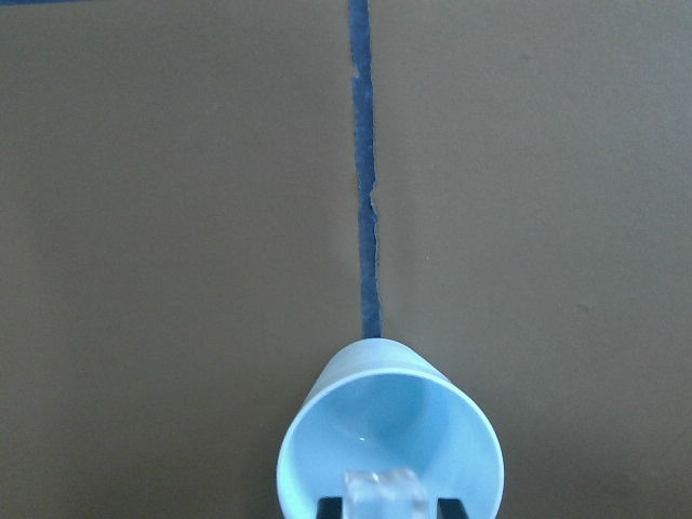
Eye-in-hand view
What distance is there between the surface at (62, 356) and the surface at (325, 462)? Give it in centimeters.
14.3
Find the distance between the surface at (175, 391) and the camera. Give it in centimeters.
25.2
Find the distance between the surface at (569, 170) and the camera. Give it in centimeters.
24.3
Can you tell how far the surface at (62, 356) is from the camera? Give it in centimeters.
25.1
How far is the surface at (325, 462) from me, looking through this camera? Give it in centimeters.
22.0
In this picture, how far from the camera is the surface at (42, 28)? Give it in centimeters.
23.6
